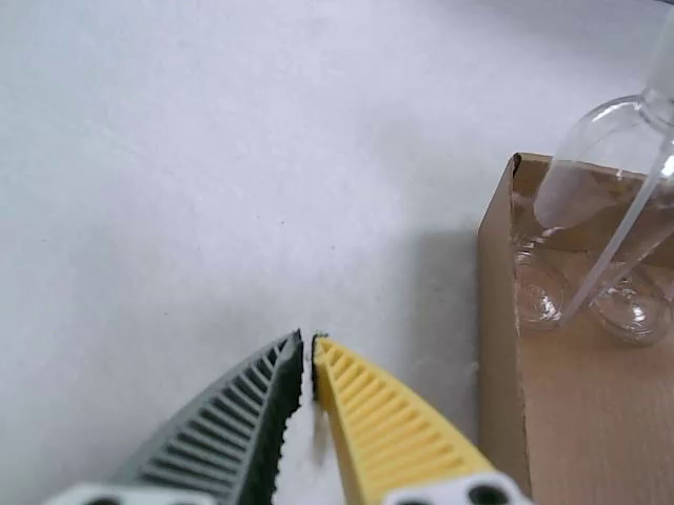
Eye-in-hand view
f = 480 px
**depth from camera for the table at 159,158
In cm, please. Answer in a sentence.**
Looking through the camera, the table at 159,158 is about 20.3 cm away.

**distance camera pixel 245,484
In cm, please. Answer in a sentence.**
From where the picture was taken, pixel 245,484 is about 8.1 cm away.

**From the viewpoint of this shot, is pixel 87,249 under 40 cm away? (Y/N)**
Y

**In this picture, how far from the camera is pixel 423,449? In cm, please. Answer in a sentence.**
The distance between the lens and pixel 423,449 is 8.8 cm.

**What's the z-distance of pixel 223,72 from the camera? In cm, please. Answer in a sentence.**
The range from the camera to pixel 223,72 is 22.7 cm.

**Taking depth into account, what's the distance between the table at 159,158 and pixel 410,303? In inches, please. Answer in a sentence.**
The distance of the table at 159,158 from pixel 410,303 is about 4.8 in.

